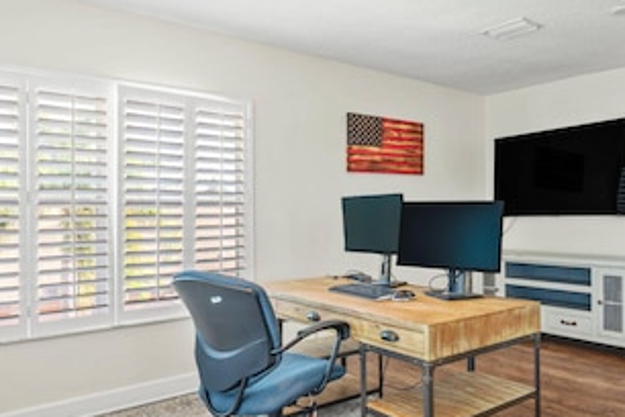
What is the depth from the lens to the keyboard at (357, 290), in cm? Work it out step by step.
Edges: (331, 286), (392, 294)
Physical span across the line of sight ≈ 33.0 cm
Span in the image = sqrt((392 - 331)^2 + (294 - 286)^2) = 62 px
Focal length ≈ 510 px
Distance from the camera = focal length * physical span / span in the image = 510 * 33.0 / 62 = 271.5 cm
